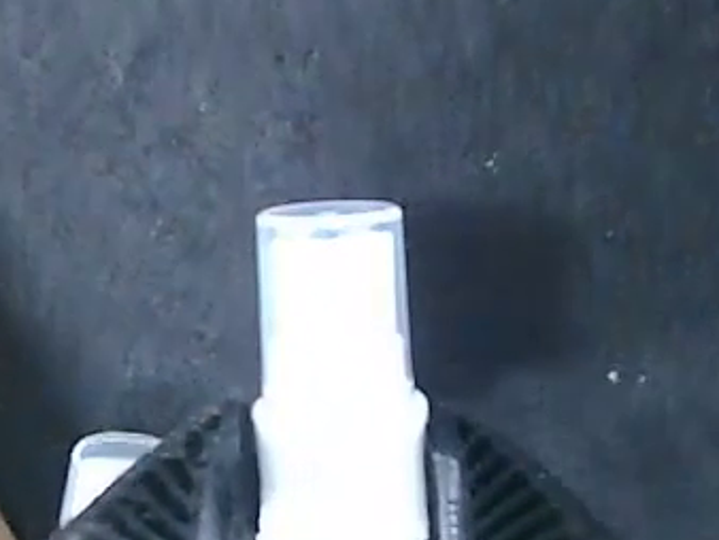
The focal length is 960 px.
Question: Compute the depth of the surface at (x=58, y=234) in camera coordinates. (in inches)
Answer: 6.2 inches

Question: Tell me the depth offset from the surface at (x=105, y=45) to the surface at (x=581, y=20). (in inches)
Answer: -0.9 inches

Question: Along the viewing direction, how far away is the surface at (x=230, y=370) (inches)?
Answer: 6.0 inches

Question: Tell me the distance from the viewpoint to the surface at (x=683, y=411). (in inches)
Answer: 5.2 inches

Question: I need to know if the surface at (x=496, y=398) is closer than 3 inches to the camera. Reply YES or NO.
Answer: NO

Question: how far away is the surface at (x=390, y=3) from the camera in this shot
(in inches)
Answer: 5.2 inches

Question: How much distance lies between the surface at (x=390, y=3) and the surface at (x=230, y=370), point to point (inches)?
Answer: 2.4 inches

